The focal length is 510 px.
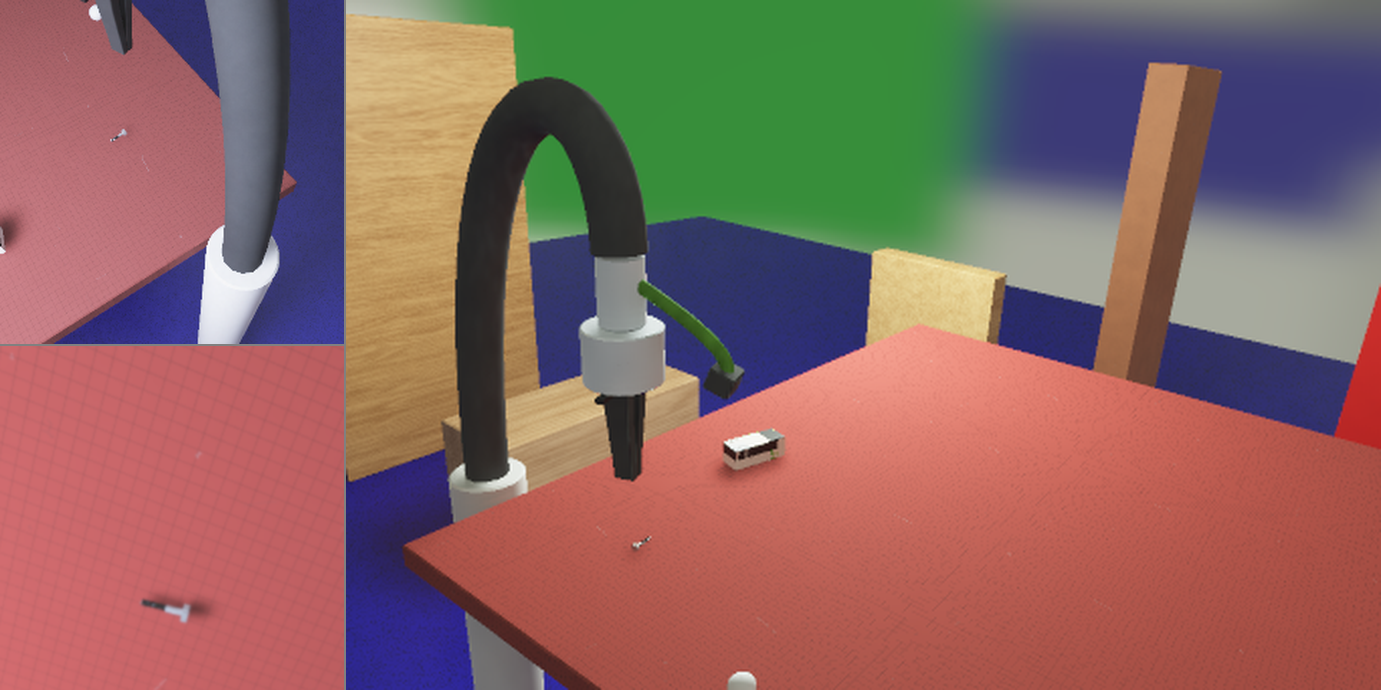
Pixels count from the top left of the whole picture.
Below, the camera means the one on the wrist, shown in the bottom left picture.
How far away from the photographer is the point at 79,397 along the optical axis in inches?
9.94

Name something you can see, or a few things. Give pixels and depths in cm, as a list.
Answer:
- bolt (168, 608): 26.8 cm

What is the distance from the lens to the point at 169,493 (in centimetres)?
25.6

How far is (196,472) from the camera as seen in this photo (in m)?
0.251

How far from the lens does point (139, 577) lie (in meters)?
0.273

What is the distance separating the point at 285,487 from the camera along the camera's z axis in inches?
9.58
